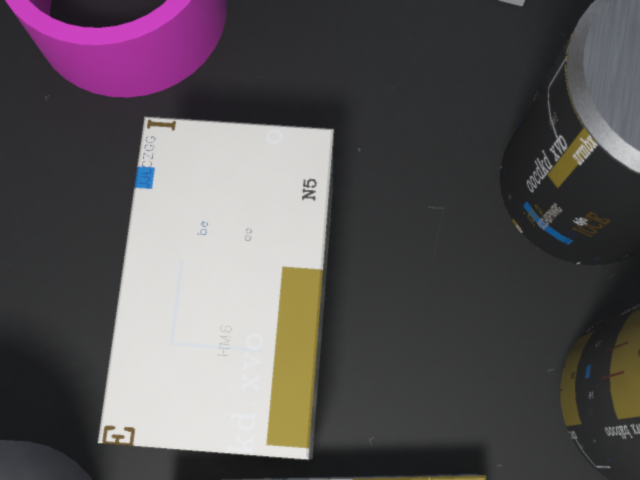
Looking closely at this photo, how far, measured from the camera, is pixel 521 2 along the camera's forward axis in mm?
373

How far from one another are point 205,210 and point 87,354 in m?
0.101

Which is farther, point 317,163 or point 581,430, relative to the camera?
point 581,430

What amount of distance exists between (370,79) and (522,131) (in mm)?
85

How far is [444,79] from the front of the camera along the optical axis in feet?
1.203

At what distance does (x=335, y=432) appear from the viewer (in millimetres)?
326

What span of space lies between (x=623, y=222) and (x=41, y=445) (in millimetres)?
238

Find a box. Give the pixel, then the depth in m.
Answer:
(222, 290), 0.268 m

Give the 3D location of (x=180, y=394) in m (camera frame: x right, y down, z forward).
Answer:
(-0.045, 0.050, 0.259)

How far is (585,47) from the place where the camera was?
249 millimetres

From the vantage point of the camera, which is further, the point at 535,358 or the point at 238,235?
the point at 535,358

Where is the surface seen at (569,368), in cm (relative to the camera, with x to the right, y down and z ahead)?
(9.8, 5.1, 31.7)

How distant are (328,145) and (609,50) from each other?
0.096 meters

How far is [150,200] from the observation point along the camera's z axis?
0.908ft

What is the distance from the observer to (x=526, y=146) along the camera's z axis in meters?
0.302

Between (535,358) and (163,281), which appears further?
(535,358)

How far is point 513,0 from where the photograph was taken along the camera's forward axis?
0.373 m

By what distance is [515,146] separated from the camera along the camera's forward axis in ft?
1.052
